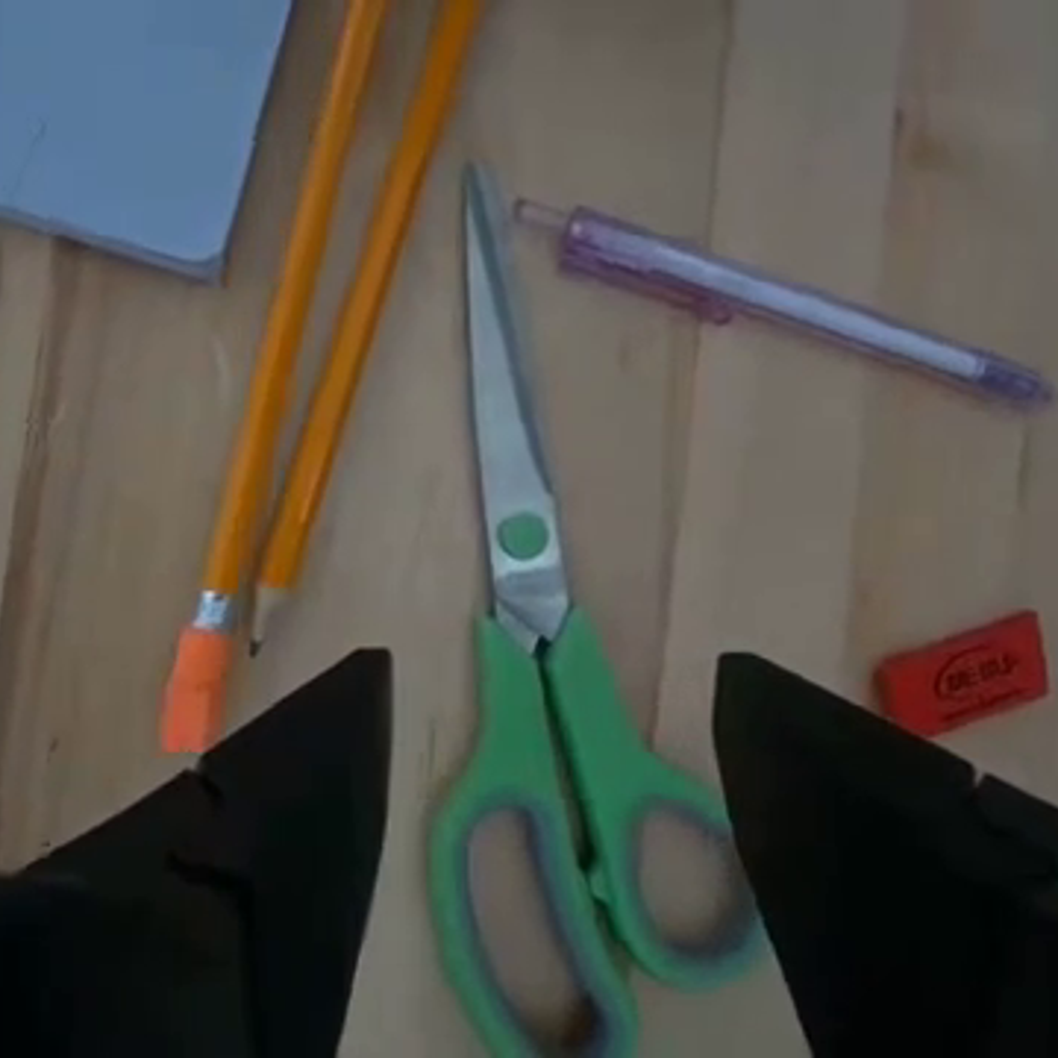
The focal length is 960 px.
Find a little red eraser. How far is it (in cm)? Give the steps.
Pixel: (965, 677)
Edge pixels: (952, 639), (979, 717)
Size in pixels = √((979 − 952)² + (717 − 639)²) = 83 px
Real size ≈ 2.1 cm
Distance = focal length × real size ÷ size in pixels = 960 × 2.1 ÷ 83 = 24.3 cm
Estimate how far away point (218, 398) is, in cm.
19.4
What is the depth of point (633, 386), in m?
0.22
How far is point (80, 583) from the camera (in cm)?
18.7
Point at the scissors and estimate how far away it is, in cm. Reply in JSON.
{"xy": [553, 721], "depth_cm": 20.9}
